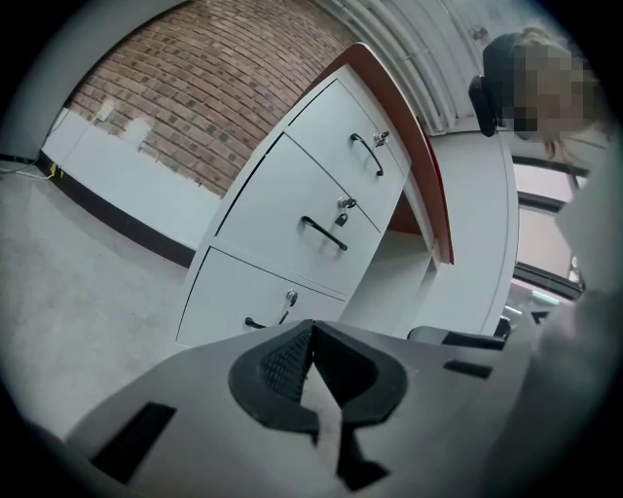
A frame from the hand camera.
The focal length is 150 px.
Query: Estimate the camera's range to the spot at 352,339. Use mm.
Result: Around 73 mm
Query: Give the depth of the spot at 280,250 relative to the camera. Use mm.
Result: Around 220 mm
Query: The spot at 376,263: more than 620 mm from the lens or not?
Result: Yes
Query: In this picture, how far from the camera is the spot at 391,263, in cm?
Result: Around 77.4 cm
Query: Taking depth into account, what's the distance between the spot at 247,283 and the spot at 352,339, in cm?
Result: Around 17.5 cm
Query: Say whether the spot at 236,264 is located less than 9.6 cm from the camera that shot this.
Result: No
